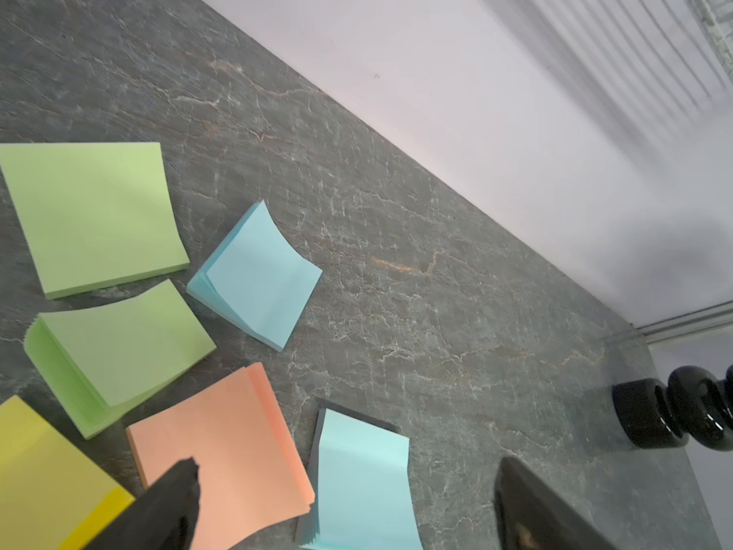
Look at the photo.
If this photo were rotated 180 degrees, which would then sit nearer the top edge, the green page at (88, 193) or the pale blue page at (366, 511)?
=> the pale blue page
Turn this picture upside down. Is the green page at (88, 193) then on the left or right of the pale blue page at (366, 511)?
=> right
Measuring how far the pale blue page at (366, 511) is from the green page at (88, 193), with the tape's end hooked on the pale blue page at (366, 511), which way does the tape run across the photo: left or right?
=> left
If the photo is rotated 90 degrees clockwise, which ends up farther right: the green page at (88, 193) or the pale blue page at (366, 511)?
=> the green page
